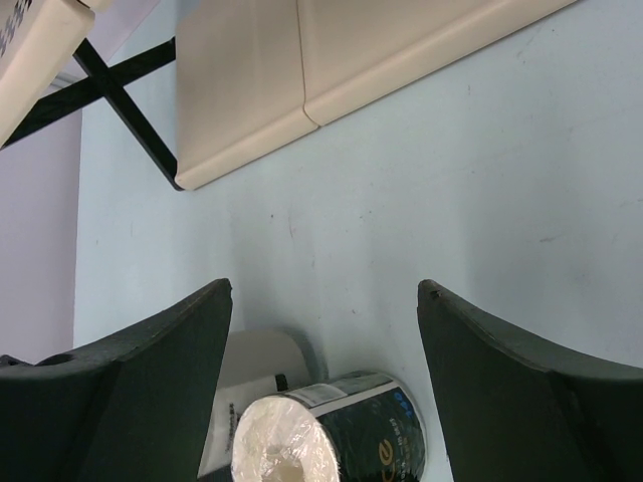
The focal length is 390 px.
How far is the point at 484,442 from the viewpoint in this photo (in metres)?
0.084

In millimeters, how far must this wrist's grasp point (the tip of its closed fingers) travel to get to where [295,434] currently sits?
136

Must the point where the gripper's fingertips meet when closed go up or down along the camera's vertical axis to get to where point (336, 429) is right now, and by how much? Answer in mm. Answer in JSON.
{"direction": "down", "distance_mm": 97}

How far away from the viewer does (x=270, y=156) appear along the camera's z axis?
1.464 ft

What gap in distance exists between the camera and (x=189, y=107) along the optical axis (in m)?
0.523

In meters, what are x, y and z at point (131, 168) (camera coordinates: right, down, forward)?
(-0.337, -0.127, 0.682)

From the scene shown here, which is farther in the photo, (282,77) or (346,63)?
(282,77)

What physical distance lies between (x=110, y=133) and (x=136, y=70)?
0.956 feet

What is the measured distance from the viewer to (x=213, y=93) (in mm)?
488

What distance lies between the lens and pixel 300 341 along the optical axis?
38.3 centimetres

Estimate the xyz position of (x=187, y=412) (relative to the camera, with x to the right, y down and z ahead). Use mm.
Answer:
(-36, 46, 102)

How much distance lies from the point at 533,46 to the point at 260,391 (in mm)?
330

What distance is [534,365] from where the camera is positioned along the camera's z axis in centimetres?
6.7

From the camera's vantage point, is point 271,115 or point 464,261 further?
point 271,115

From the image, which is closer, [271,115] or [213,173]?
[271,115]

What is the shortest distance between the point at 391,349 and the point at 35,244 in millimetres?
795

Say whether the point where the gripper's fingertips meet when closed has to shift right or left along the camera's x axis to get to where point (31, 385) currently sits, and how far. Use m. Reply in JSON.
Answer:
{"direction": "left", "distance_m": 0.036}

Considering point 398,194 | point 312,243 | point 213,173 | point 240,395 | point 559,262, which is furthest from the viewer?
point 213,173

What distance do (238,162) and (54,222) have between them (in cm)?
58.8

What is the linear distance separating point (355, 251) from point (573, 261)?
0.564 feet

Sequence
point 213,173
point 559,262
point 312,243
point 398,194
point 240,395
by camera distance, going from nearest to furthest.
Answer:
1. point 559,262
2. point 240,395
3. point 398,194
4. point 312,243
5. point 213,173

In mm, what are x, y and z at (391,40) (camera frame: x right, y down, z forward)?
(59, -168, 323)

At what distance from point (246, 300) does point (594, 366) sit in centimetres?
40.2

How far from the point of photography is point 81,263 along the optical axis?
2.572ft

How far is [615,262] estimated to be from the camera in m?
0.231

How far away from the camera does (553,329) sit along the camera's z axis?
0.248 metres

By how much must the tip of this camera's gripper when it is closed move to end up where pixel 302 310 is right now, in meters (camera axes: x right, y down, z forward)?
(-0.017, 0.054, 0.237)
